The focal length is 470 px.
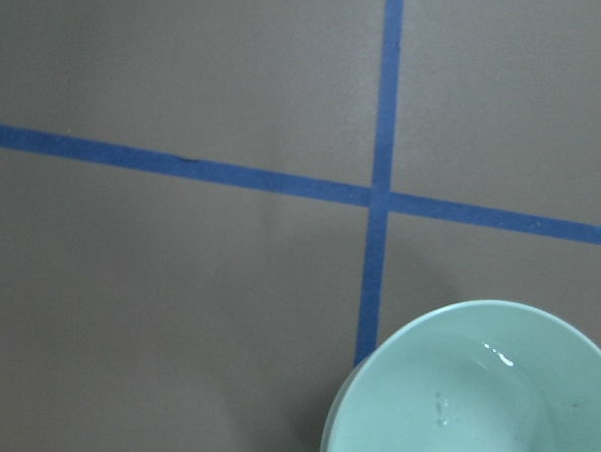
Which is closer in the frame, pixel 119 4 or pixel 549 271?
pixel 119 4

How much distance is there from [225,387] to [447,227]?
5.97 inches

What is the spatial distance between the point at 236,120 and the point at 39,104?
10.2 cm

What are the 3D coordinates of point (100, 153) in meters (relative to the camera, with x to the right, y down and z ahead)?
(-0.104, -0.038, 0.243)

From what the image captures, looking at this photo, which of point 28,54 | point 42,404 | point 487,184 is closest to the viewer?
point 42,404

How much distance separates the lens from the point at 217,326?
243mm

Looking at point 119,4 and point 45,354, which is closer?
point 45,354

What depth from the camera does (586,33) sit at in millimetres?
311

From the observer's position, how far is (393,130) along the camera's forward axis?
0.275 m

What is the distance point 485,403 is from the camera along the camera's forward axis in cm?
22.7

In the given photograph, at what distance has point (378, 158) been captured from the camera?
271mm

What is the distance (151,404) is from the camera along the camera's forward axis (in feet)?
0.762

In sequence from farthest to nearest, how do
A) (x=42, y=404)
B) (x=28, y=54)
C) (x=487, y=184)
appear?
1. (x=487, y=184)
2. (x=28, y=54)
3. (x=42, y=404)

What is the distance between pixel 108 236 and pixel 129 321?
0.044m

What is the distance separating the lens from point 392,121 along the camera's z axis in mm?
276

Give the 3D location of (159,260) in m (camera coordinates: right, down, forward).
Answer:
(-0.073, 0.018, 0.242)

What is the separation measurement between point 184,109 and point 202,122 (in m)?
0.012

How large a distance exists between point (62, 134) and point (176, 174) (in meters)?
0.061

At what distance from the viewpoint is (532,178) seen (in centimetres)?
28.8

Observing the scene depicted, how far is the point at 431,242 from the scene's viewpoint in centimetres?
27.1

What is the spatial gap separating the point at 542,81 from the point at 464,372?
0.626 feet

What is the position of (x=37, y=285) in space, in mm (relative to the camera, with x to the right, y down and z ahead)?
(-130, 29, 230)
